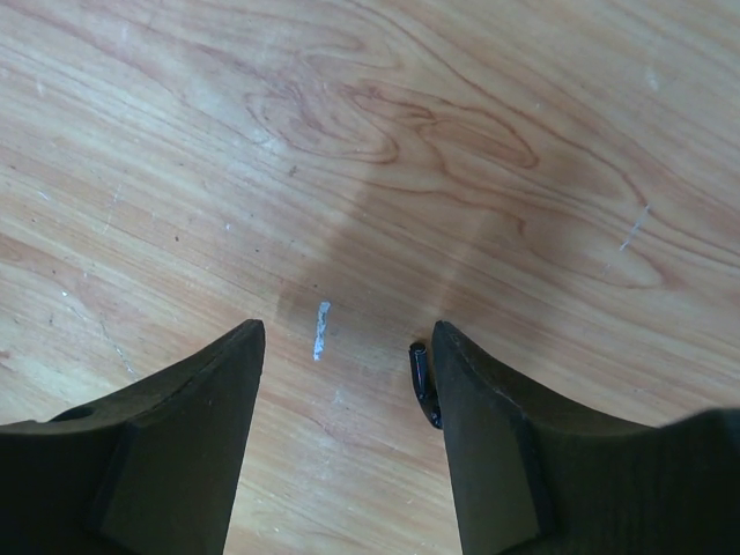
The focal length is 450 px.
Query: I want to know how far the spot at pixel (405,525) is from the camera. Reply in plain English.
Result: From where the picture was taken, the spot at pixel (405,525) is about 20 cm away.
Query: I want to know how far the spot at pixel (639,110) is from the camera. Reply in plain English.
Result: From where the picture was taken, the spot at pixel (639,110) is about 11 cm away.
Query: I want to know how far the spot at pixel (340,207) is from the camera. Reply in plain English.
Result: From where the picture was taken, the spot at pixel (340,207) is about 14 cm away.
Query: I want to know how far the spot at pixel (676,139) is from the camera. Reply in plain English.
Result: From where the picture was taken, the spot at pixel (676,139) is about 11 cm away.
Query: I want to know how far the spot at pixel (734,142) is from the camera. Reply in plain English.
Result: From where the picture was taken, the spot at pixel (734,142) is about 11 cm away.
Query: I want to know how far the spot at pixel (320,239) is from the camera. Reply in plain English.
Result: From where the picture was taken, the spot at pixel (320,239) is about 14 cm away.
